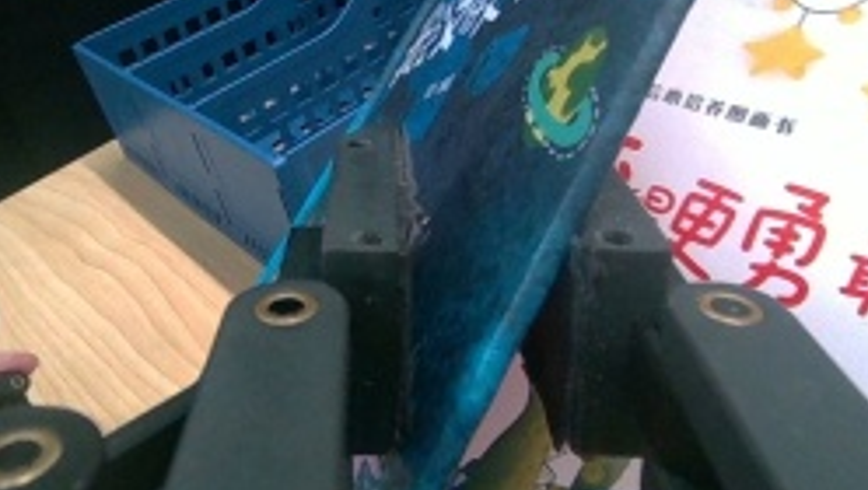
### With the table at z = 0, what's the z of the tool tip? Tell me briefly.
I'd estimate 18.5 centimeters.

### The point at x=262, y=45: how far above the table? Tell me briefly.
Its height is 6.2 centimeters.

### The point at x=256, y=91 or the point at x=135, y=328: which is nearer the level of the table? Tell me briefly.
The point at x=135, y=328 is lower.

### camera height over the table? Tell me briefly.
The camera is at 25.3 centimeters.

